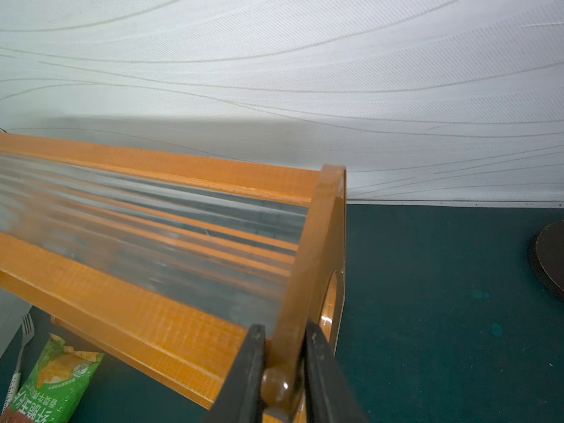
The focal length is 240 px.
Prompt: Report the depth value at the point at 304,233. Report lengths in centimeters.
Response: 10.6

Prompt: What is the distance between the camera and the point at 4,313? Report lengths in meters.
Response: 0.483

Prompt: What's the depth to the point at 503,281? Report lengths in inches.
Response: 13.7

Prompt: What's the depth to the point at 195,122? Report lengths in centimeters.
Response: 39.9

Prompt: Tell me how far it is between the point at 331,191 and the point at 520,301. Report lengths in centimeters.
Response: 39.6

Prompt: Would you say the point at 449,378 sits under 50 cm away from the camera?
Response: Yep

